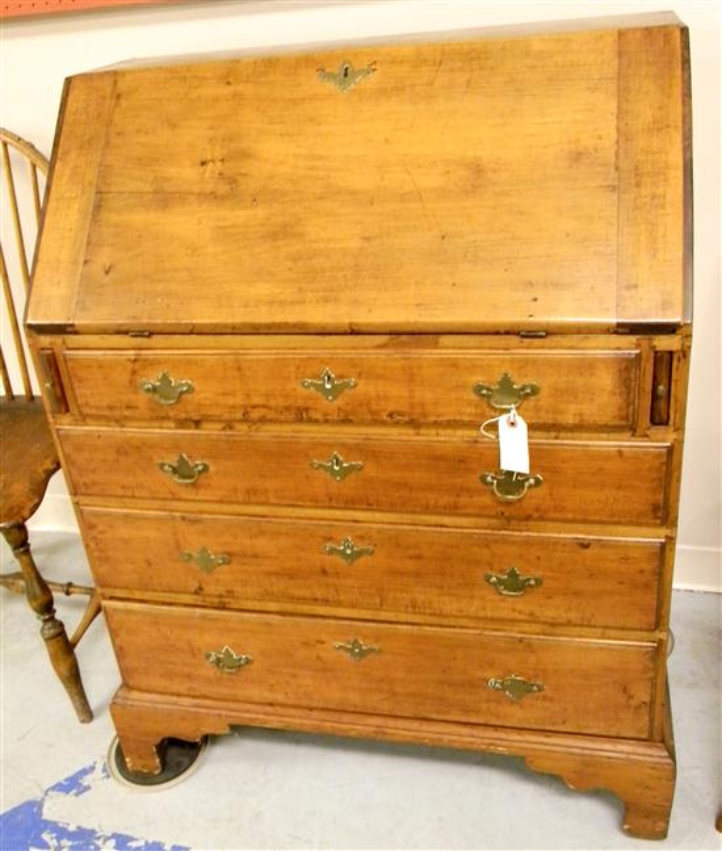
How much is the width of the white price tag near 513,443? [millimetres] 39 millimetres
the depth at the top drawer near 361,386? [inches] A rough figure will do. 69 inches
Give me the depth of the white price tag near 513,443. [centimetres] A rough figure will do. 169 centimetres
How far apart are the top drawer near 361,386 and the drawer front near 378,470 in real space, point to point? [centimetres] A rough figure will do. 13 centimetres
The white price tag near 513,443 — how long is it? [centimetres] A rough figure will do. 8 centimetres
